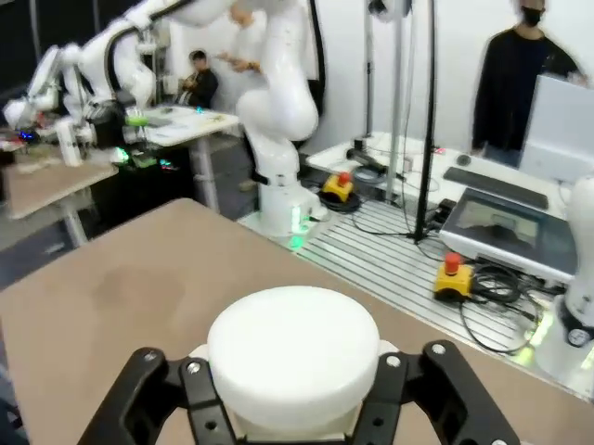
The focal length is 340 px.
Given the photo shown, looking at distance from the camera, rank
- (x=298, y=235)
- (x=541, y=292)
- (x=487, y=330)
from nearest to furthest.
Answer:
1. (x=487, y=330)
2. (x=541, y=292)
3. (x=298, y=235)

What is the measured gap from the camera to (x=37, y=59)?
3.01 metres

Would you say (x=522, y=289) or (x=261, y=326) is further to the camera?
(x=522, y=289)

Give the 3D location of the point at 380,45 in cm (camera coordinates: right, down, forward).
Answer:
(66.8, -143.0, 230.1)

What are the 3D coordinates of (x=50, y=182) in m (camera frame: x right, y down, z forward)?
(-1.314, -0.249, 1.451)

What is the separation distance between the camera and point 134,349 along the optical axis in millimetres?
470

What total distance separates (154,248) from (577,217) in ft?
2.71

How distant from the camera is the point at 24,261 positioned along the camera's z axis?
216.6 cm

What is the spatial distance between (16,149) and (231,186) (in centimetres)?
233.8

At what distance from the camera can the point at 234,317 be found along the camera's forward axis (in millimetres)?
99

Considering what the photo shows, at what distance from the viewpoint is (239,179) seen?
124.93 inches

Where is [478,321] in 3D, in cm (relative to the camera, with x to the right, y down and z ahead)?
(40.7, 20.7, 65.2)

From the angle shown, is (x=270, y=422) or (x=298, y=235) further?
(x=298, y=235)

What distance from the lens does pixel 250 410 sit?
77 millimetres

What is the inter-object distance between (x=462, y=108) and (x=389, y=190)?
1615mm

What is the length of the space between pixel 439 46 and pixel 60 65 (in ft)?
8.07

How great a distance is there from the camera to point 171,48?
4214mm

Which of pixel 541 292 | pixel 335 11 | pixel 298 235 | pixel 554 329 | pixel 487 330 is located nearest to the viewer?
pixel 554 329

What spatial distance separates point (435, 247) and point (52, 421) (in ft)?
3.12

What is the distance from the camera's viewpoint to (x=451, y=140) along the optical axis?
2334 millimetres

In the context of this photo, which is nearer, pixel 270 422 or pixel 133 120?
pixel 270 422

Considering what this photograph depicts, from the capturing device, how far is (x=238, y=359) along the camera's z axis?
0.274 feet

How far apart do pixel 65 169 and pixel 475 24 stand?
9.250 feet
